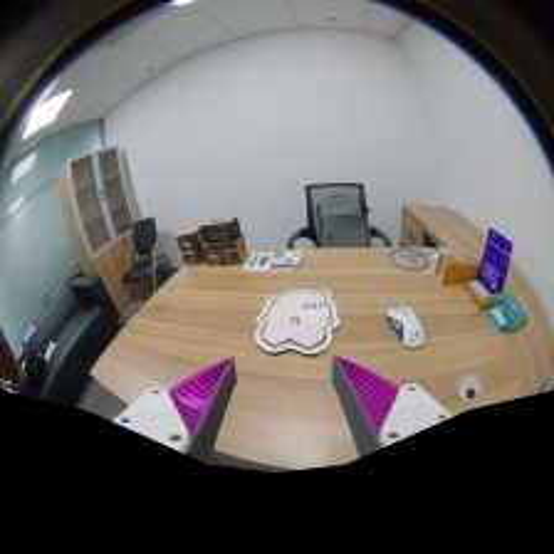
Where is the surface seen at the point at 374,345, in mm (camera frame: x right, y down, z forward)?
(204, 144, 407)

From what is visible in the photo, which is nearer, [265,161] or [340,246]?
[340,246]

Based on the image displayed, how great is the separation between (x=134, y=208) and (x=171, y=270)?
0.932 metres

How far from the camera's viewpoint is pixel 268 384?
37.2cm

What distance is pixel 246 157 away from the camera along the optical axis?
168.6 centimetres

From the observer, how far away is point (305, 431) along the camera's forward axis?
279 millimetres

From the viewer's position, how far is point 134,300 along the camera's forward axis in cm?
212.0

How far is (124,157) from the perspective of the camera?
1.818 meters

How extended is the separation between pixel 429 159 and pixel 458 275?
1.469 metres

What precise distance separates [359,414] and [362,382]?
3.2cm

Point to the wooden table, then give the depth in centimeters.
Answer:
(273, 392), 35.6 centimeters

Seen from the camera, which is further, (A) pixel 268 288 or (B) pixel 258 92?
(B) pixel 258 92

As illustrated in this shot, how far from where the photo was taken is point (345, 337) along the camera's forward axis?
1.455 ft

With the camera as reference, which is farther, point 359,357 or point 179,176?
point 179,176

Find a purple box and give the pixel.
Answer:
[495, 258]

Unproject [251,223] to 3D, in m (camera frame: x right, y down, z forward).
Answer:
(-0.252, -0.503, 2.020)

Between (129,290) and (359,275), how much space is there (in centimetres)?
237.8

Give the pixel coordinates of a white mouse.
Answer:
[406,325]

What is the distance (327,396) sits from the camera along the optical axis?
329 mm

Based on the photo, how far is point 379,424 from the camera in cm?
6.8

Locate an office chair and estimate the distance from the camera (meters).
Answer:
[340, 216], 1.292 meters
